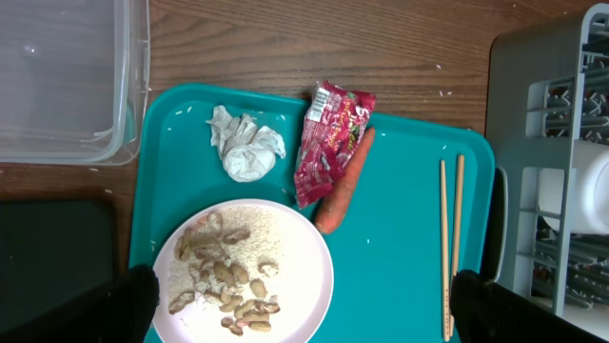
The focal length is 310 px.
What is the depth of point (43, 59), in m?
0.275
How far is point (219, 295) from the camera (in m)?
0.317
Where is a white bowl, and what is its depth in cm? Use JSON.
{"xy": [186, 327], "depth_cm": 31.6}
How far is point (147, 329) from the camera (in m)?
0.091
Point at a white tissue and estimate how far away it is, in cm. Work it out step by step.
Pixel: (248, 146)
Edges: (211, 129), (272, 166)
Span in pixels = √((272 − 211)² + (166 − 129)²) = 71 px
Actual span ≈ 7.1 cm
Depth = focal length × actual span / span in pixels = 310 × 7.1 / 71 = 31.0 cm
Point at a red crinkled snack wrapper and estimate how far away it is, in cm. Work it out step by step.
Pixel: (339, 112)
Edges: (299, 207), (348, 90)
Span in pixels = √((348 − 299)² + (207 − 90)²) = 127 px
Actual span ≈ 12.8 cm
Depth = focal length × actual span / span in pixels = 310 × 12.8 / 127 = 31.2 cm
